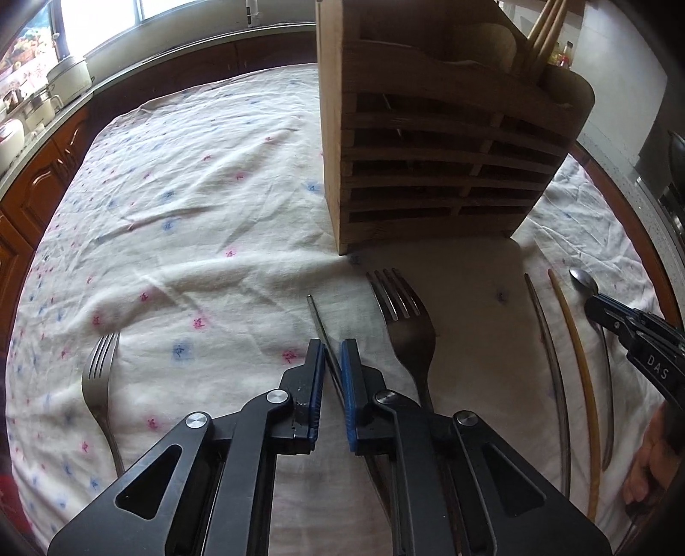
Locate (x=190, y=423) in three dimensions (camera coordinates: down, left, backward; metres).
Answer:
(0.043, 0.041, -0.063)

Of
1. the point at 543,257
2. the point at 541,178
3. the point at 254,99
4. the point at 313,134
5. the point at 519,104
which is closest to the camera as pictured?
the point at 519,104

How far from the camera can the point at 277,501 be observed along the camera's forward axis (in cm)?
8.7

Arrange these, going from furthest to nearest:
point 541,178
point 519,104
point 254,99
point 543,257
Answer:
1. point 254,99
2. point 543,257
3. point 541,178
4. point 519,104

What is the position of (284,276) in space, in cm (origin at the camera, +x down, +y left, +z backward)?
(-0.2, 2.5, -14.5)

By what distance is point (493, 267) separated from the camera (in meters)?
0.152

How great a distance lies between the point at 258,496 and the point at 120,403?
0.394 ft

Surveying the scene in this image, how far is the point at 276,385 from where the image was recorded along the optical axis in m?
0.116

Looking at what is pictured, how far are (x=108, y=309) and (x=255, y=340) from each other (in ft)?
0.364

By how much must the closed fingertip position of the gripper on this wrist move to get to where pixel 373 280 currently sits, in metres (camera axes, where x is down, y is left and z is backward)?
(-0.035, -0.025, -0.014)

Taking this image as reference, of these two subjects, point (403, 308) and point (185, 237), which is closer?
point (403, 308)

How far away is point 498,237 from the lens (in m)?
0.165

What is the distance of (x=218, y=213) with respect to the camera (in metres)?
0.170

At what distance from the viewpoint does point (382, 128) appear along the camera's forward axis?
87 mm

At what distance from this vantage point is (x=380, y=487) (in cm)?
9.2

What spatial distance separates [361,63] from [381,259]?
10.7cm

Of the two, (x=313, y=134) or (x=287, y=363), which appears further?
(x=313, y=134)

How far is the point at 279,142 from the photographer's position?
216 millimetres

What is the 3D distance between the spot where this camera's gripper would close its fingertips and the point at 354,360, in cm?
3.0

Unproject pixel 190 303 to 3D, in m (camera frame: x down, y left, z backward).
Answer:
(0.013, 0.079, -0.136)

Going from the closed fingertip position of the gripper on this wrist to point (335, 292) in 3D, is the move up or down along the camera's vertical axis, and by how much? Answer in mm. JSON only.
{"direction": "up", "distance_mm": 29}

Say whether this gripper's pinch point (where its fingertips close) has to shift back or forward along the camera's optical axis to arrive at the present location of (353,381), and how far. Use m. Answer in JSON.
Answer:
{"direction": "back", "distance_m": 0.041}

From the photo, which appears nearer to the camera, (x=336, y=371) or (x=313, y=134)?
(x=336, y=371)

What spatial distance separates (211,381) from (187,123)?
1.007 feet

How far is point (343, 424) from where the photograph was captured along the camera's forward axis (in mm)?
108

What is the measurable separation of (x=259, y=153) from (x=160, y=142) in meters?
0.154
